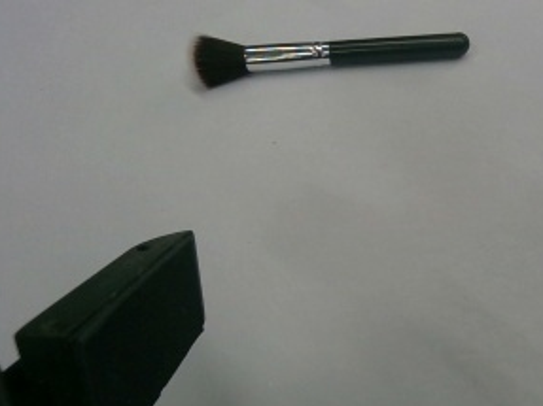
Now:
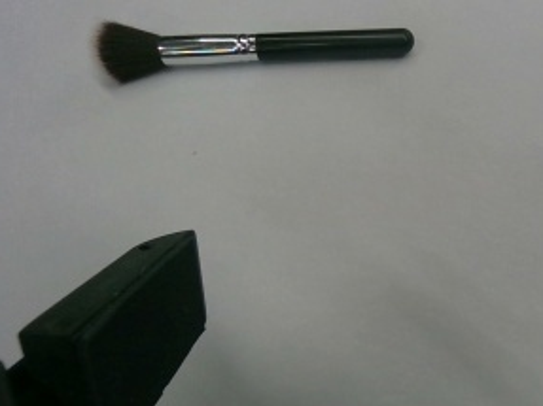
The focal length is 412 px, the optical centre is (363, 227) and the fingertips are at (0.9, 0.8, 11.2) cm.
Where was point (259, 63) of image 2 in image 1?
[330, 67]
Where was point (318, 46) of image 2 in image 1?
[383, 50]
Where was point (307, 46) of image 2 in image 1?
[373, 50]
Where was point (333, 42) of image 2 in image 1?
[397, 46]
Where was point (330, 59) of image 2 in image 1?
[393, 62]
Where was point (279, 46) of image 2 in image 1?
[349, 51]
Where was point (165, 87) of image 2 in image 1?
[246, 91]
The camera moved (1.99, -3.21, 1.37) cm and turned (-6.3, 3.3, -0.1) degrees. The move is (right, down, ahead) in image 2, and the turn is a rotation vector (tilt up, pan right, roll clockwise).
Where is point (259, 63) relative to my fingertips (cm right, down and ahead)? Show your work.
Same point in image 1: (330, 67)
Lens distortion: small
Without the rotation = (330, 67) rotated by (6.3, -3.3, 0.1) degrees = (304, 11)
Disparity in y = 11 − 63 = -52 px
Pixels from centre = 11 − 227 = -216 px
Depth = (focal length × move down − pixels from centre × move ahead) / disparity = (412 × (-3.21) − (-216) × 1.37) / (-52) = (-1322.52 − (-295.92)) / (-52) = -1026.6 / (-52) = 19.7 cm
Right of the camera = (x − centre x) × depth / focal length = (259 − 363) × 19.7 / 412 = -5.0 cm
Down from the camera = (y − centre y) × depth / focal length = (63 − 227) × 19.7 / 412 = -7.8 cm
From the fingertips = (right, down, depth) − fingertips = (-5.0, -7.8, 19.7) − (0.9, 0.8, 11.2) = (-5.9, -8.6, 8.5) cm
Would closing now pinch that exact spot? no
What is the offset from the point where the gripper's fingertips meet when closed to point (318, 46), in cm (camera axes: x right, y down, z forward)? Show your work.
Same point in image 1: (383, 50)
Lens distortion: small
Without the rotation = (383, 50) rotated by (6.3, -3.3, 0.1) degrees = (360, -6)
Disparity in y = -6 − 46 = -52 px
Pixels from centre = -6 − 227 = -233 px
Depth = (focal length × move down − pixels from centre × move ahead) / disparity = (412 × (-3.21) − (-233) × 1.37) / (-52) = (-1322.52 − (-319.21)) / (-52) = -1003.31 / (-52) = 19.3 cm
Right of the camera = (x − centre x) × depth / focal length = (318 − 363) × 19.3 / 412 = -2.1 cm
Down from the camera = (y − centre y) × depth / focal length = (46 − 227) × 19.3 / 412 = -8.5 cm
From the fingertips = (right, down, depth) − fingertips = (-2.1, -8.5, 19.3) − (0.9, 0.8, 11.2) = (-3.0, -9.3, 8.1) cm
Would closing now pinch that exact spot? no
